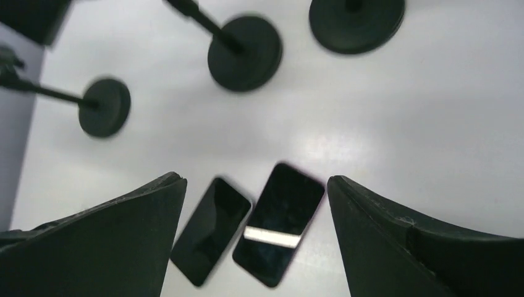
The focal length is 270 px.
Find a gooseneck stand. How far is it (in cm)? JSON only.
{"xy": [353, 25], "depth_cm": 31.6}
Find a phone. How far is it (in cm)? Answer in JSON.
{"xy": [291, 195], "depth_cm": 32.6}
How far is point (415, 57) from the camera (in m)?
0.300
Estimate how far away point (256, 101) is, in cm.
36.6
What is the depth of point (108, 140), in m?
0.462
